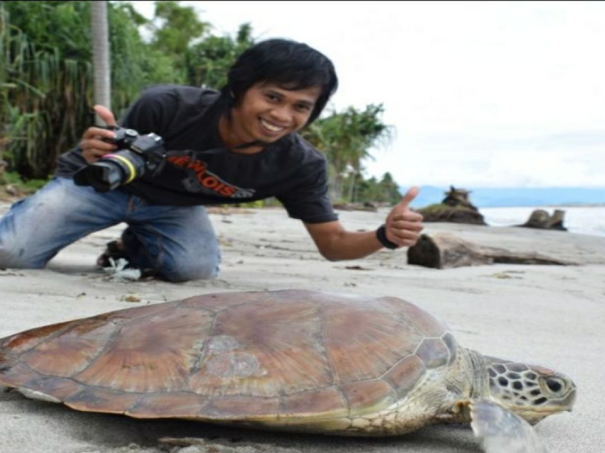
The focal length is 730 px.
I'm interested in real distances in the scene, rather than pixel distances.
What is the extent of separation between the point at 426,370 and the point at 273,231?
21.7 ft

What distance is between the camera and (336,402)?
157 cm

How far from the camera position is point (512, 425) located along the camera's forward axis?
5.12 ft

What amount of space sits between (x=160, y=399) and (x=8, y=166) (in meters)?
13.1

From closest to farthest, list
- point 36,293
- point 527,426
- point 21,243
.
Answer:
point 527,426, point 36,293, point 21,243

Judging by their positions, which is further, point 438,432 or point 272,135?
point 272,135

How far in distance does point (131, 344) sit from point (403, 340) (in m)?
0.64

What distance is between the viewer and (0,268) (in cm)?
377

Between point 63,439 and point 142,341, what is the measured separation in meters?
0.27

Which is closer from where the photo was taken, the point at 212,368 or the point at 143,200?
the point at 212,368

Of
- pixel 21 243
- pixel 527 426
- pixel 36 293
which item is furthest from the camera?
pixel 21 243

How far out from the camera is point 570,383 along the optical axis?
178 centimetres

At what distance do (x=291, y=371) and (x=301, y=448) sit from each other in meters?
0.17

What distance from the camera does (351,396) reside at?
1587 mm

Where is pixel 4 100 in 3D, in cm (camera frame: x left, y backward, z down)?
(479, -1175, -203)

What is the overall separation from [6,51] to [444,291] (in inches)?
437

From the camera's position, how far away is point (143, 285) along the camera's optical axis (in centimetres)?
367

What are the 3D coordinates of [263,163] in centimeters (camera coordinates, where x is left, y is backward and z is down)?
(20, -364, -32)

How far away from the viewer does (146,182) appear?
375 centimetres

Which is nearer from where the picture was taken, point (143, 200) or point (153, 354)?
point (153, 354)

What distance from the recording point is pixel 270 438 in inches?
64.5

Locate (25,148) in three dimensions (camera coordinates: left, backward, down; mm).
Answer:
(5234, -13771, -1483)

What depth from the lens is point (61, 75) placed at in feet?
46.6
